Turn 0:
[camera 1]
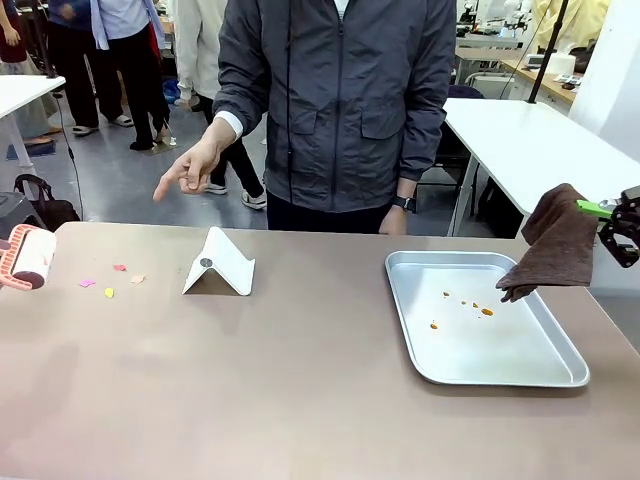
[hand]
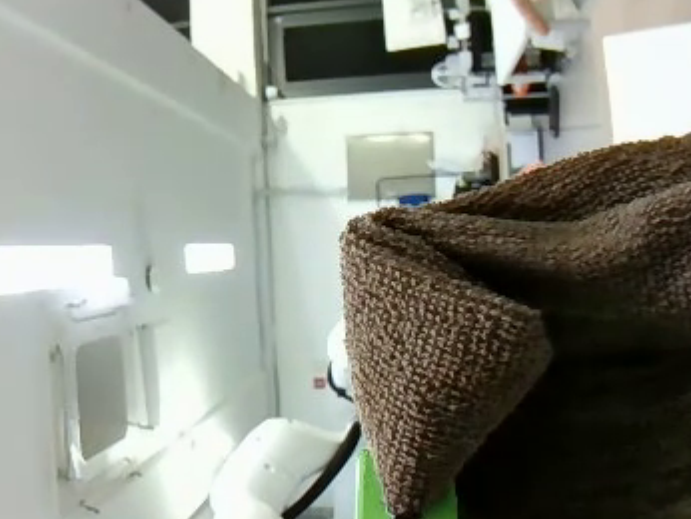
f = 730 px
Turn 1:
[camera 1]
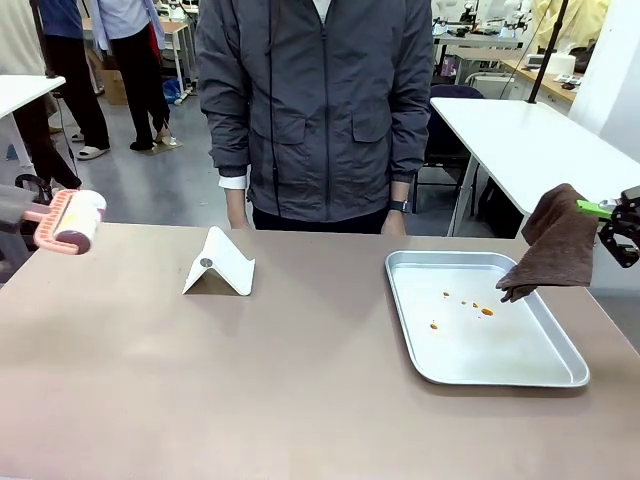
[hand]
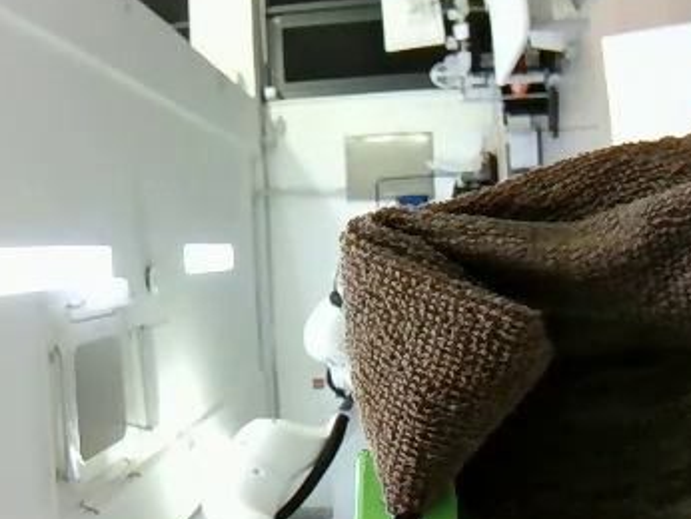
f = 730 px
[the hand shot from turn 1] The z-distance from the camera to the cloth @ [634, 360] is 0.13 m.
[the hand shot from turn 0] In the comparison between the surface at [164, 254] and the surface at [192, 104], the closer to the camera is the surface at [164, 254].
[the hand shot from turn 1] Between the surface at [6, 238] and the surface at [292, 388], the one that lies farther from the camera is the surface at [292, 388].
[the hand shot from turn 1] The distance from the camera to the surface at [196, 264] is 4.53 m.
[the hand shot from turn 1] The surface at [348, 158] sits 6.08 m from the camera.
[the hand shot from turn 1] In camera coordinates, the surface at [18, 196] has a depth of 2.55 m.
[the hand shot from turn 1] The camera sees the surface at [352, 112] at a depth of 6.08 m.
